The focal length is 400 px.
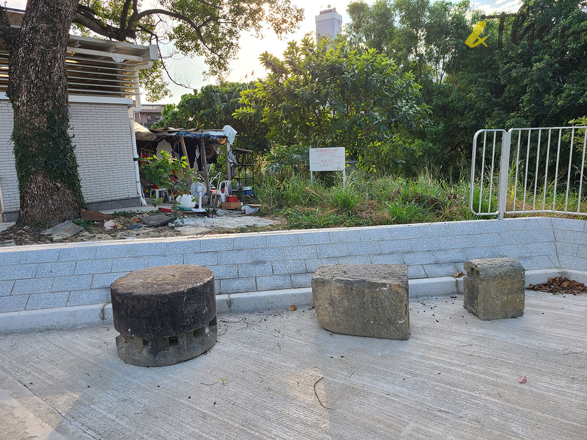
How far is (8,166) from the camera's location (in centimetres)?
976

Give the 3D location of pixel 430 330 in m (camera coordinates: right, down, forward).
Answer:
(1.47, 1.19, 4.30)

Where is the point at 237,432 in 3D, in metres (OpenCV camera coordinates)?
(-0.39, 1.49, 2.80)

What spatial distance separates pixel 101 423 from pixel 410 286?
3781 millimetres

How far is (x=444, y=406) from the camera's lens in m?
3.01

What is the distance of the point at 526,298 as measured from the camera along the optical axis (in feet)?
16.6

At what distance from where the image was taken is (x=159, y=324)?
145 inches

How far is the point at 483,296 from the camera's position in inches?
175

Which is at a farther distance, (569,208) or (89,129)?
(89,129)

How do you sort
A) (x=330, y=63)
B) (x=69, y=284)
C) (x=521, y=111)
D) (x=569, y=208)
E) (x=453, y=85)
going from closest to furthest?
(x=69, y=284)
(x=569, y=208)
(x=330, y=63)
(x=521, y=111)
(x=453, y=85)

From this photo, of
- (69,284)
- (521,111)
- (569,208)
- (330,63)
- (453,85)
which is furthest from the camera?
(453,85)

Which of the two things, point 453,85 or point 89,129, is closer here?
point 89,129

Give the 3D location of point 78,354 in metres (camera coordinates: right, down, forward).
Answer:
(-2.16, 1.35, 4.00)

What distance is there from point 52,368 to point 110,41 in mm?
9992

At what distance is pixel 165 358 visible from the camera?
12.3 feet

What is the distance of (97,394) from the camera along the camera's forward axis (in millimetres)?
3289

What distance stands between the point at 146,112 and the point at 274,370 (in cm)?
3659

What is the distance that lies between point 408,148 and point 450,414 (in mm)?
9451

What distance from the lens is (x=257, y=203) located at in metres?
11.9

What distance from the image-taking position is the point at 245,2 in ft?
41.6

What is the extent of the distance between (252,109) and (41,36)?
5260mm

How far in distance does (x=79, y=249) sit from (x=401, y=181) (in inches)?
253

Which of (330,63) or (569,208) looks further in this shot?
(330,63)
